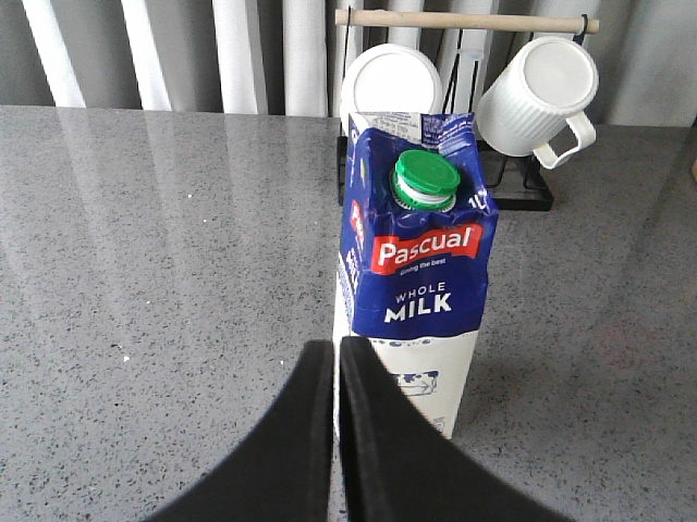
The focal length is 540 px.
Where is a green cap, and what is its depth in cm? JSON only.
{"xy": [425, 178], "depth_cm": 23.9}
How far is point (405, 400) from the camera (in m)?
0.086
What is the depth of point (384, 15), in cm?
50.2
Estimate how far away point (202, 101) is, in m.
0.736
